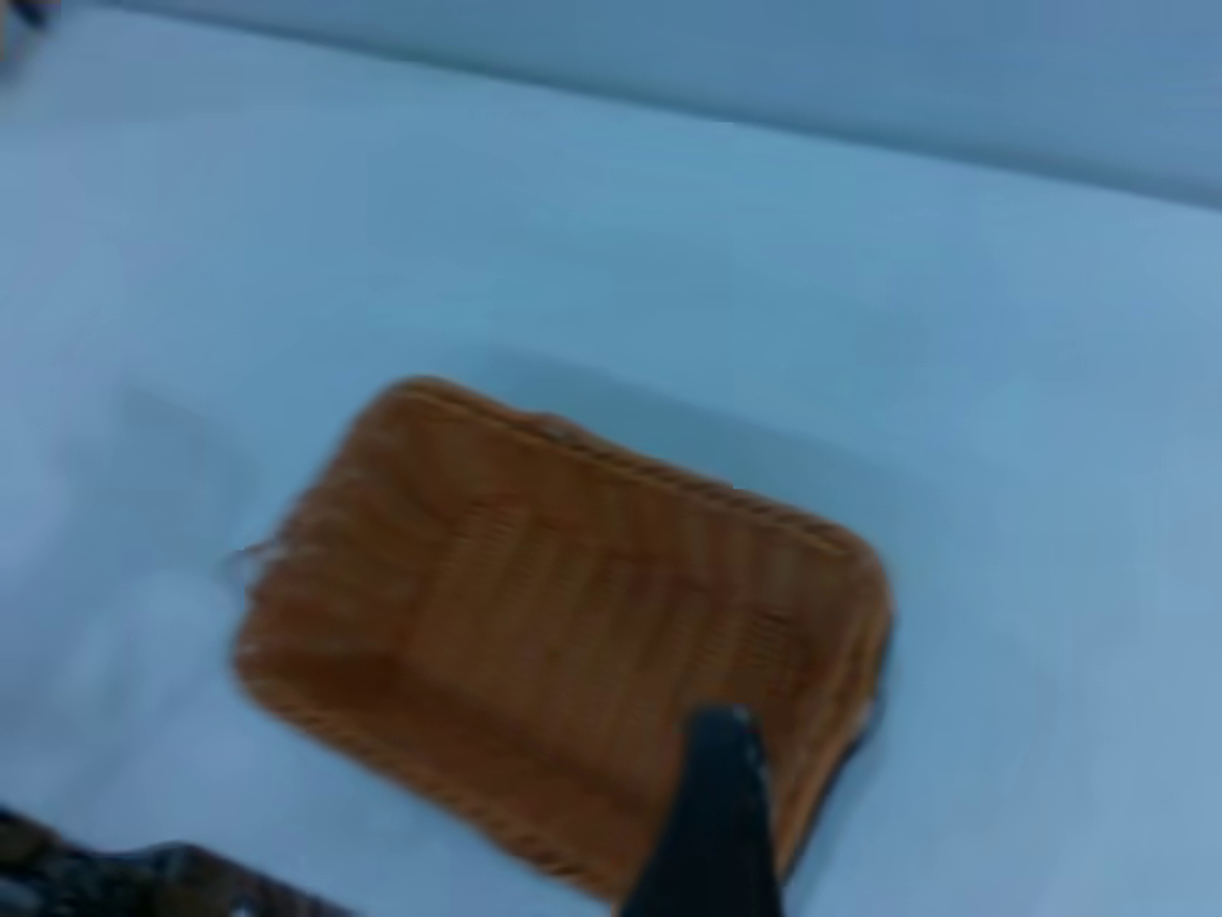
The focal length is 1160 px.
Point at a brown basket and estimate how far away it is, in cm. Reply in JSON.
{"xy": [499, 602], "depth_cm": 69.7}
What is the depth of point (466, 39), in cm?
89.0
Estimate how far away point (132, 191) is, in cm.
93.4
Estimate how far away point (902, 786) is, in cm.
63.2
